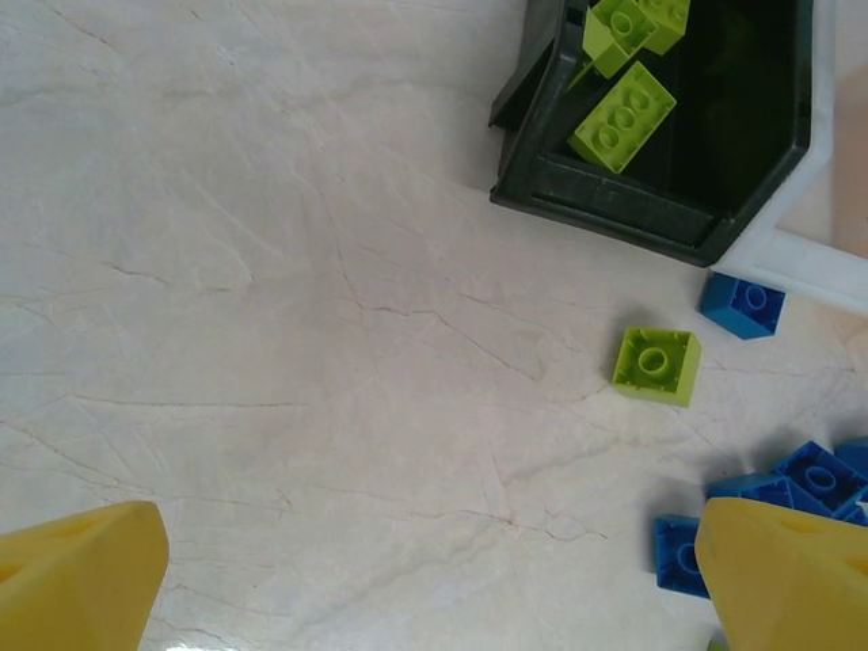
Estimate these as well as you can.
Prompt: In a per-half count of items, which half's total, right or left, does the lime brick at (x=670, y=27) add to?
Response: Right

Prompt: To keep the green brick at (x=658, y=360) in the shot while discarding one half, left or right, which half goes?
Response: Left

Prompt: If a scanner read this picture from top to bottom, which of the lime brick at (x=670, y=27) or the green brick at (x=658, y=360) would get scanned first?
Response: The lime brick

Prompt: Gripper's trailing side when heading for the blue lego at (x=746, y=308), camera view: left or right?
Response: Left

